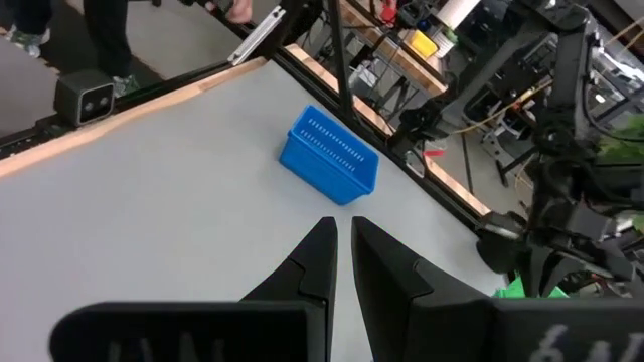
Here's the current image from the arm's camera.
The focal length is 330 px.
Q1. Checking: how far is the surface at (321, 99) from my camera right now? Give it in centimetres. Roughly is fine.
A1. 72 cm

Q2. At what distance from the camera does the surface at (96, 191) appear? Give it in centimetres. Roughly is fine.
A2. 32 cm

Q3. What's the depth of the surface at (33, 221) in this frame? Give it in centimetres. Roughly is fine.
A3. 27 cm

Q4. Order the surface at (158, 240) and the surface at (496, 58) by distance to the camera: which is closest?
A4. The surface at (158, 240)

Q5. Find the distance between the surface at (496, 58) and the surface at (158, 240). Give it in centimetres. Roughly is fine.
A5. 62 cm

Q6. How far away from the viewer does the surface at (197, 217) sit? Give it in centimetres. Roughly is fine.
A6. 36 cm

